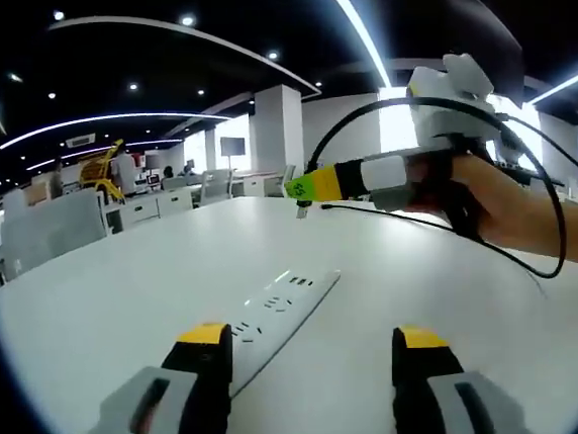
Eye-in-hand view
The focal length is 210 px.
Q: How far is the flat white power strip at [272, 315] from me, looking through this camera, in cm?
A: 17
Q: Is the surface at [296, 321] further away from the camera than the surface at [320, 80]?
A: nope
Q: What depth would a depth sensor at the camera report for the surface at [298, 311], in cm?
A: 17
